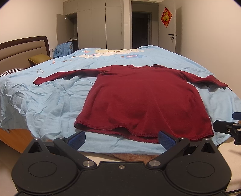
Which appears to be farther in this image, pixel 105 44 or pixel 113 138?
pixel 105 44

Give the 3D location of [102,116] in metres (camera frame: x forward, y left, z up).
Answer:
(0.280, 0.048, -0.030)

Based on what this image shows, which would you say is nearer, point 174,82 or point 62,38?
point 174,82

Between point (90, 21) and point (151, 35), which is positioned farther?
point (151, 35)

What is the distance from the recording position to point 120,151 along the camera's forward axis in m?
0.21

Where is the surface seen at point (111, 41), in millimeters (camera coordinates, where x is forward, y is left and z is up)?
(2750, 268, 1721)

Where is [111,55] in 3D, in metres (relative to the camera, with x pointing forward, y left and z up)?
(1.172, 0.109, 0.548)

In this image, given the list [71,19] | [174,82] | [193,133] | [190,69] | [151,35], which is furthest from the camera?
[151,35]

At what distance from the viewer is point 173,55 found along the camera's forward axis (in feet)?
3.27

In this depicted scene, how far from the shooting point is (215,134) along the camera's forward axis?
0.777 feet

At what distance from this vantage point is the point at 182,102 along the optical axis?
312mm

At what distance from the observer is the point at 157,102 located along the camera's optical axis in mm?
314

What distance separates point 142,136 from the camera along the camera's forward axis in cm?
25.4

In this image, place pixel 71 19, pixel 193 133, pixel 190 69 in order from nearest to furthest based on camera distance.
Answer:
pixel 193 133 < pixel 190 69 < pixel 71 19

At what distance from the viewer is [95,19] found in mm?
2397

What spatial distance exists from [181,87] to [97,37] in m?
3.03

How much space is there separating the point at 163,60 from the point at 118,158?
847mm

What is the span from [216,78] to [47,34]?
3137mm

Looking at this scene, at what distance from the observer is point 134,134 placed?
0.25 m

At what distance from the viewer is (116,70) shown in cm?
59.0

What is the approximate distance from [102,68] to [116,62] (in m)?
0.20

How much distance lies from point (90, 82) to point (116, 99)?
177 millimetres

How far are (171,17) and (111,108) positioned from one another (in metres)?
2.76
